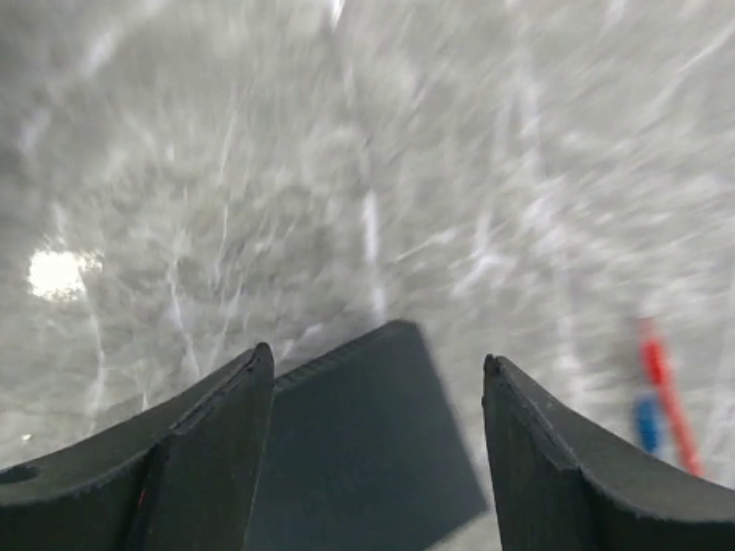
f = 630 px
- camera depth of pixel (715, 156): 0.38 m
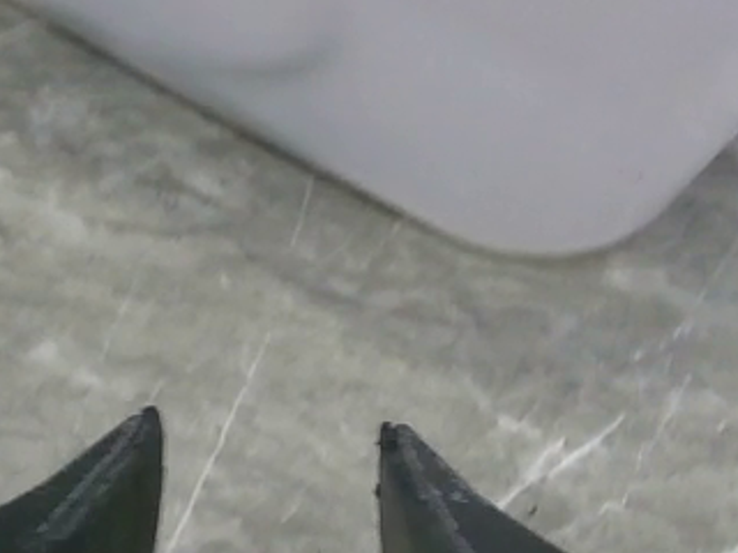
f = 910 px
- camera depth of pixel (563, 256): 0.31 m
